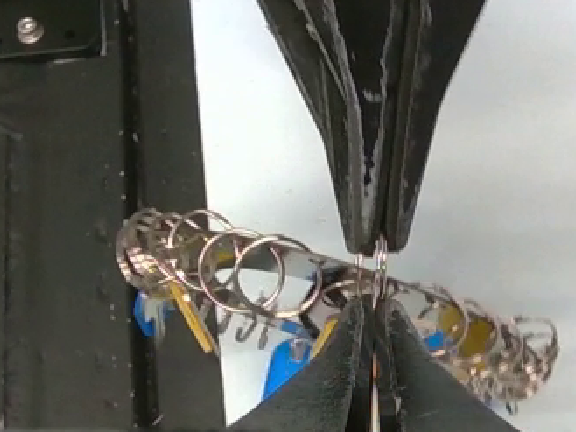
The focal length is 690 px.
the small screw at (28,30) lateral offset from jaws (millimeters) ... left 198
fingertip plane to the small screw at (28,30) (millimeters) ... 250
